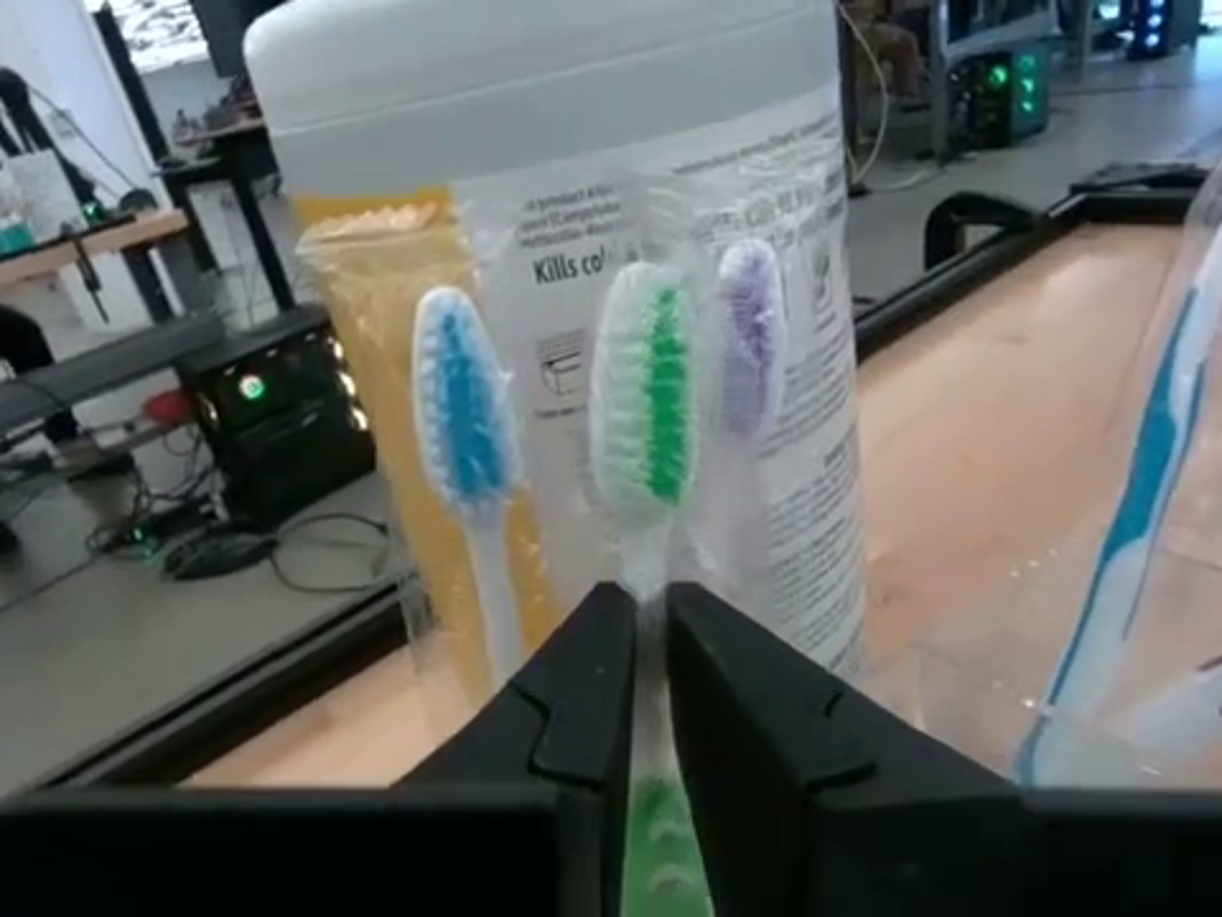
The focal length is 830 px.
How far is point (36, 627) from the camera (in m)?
2.097
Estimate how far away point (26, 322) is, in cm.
245.9
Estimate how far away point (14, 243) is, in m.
2.017
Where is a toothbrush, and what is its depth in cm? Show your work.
Position in the image: (462, 403)
Edges: (435, 493), (520, 478)
Apparent span = √((520 - 435)² + (493 - 478)²) = 86 px
Real span ≈ 1.3 cm
Distance from the camera = focal length · real span / apparent span = 830 · 1.3 / 86 = 12.5 cm
